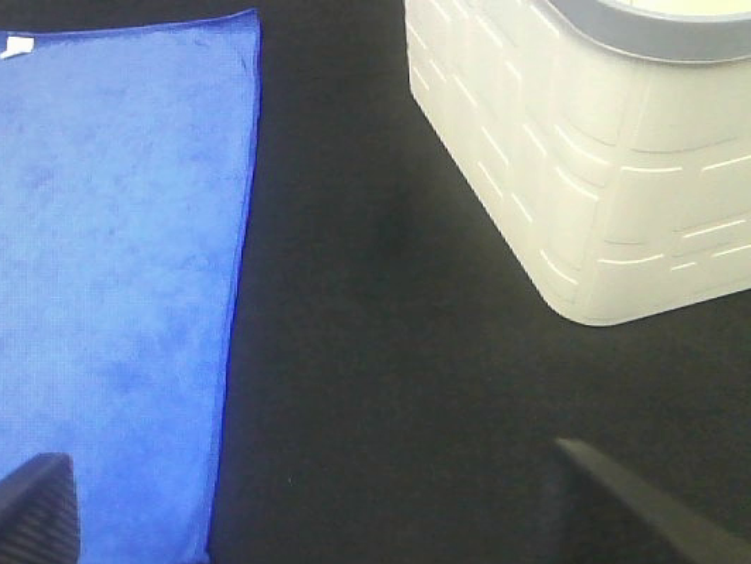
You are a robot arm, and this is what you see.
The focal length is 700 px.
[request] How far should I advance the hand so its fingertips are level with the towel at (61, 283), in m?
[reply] 0.386
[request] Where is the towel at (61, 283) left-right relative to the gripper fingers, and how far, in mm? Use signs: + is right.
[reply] -163
